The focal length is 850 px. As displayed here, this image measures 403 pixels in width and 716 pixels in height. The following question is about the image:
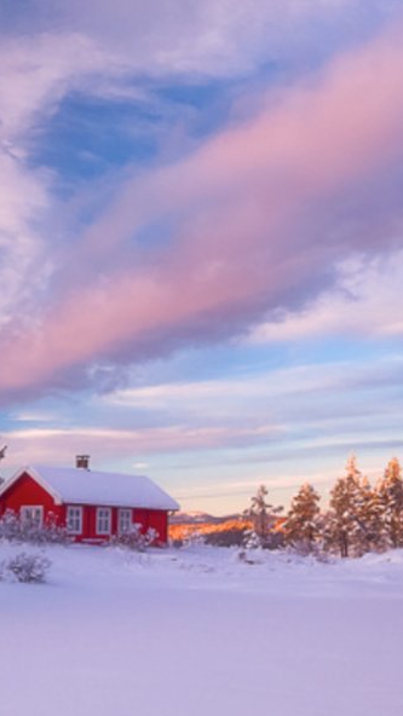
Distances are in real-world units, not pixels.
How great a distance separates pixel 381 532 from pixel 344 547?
252 inches

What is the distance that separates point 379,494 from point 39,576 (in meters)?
53.7

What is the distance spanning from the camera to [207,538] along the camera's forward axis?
189ft

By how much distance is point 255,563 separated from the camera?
108 ft

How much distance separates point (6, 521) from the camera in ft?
120

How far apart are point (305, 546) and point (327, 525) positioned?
26.3 m

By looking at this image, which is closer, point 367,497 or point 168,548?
point 168,548

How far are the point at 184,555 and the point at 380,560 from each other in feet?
38.9

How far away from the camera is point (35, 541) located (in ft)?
119

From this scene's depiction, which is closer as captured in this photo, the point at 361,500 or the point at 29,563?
the point at 29,563

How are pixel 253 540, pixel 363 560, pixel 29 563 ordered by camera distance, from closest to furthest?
pixel 29 563 → pixel 363 560 → pixel 253 540

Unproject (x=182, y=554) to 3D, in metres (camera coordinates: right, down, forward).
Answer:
(-0.91, 9.26, 41.01)

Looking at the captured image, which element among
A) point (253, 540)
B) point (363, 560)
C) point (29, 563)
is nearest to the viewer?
point (29, 563)

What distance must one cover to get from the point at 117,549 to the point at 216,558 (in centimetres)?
500

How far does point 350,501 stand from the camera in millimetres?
64202

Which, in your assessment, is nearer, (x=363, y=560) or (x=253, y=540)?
(x=363, y=560)

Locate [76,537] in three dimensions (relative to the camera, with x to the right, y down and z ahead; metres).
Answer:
(-6.31, 9.05, 43.83)

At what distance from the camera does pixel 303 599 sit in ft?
56.5

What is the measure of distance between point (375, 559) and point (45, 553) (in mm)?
11770

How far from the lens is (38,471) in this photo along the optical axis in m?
44.8

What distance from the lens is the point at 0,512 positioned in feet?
156

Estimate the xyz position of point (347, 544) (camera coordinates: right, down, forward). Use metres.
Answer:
(10.99, 13.97, 64.96)

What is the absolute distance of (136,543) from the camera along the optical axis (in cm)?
4043
